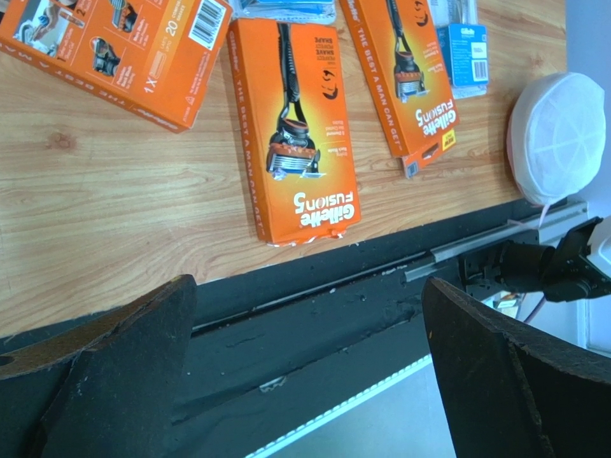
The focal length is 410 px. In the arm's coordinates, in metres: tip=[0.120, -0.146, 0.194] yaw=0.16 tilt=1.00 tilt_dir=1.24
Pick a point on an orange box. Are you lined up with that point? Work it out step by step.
Orange box: at (284, 55)
Going straight down, the gripper lands at: (156, 250)
Offset right in the image ≈ 0.093 m
Offset up in the image ≈ 0.156 m
Image right, in the arm's axes = (cos(yaw), sin(yaw)) = (cos(0.16), sin(0.16)) = (0.987, 0.159)
Image up, in the arm's axes = (-sin(yaw), cos(yaw)) = (-0.159, 0.987)
Move = offset right · image right + offset up · image up = 0.093 · (0.987, 0.159) + 0.156 · (-0.159, 0.987) = (0.067, 0.169) m
Target = tip + move = (0.120, -0.146) + (0.067, 0.169) = (0.187, 0.023) m
Distance to move = √(0.067² + 0.169²) = 0.182 m
Lined up (within 0.02 m)? 0.182 ≥ 0.02, so no
